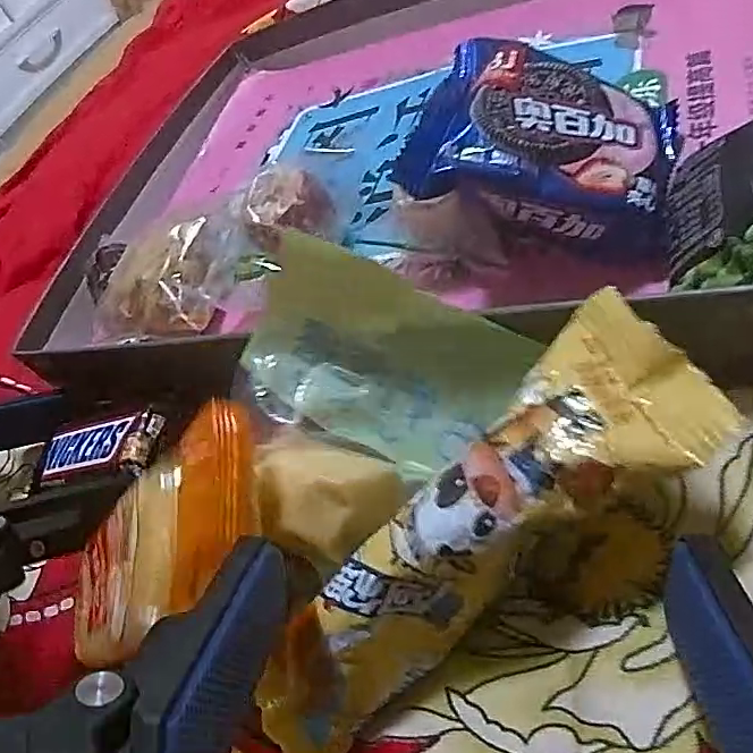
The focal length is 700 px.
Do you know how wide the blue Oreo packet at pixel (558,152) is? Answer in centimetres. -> 6.5 centimetres
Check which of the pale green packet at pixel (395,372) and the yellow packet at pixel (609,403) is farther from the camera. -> the pale green packet
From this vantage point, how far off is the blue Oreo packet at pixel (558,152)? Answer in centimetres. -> 16.7 centimetres
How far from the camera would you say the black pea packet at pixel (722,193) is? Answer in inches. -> 5.8 inches
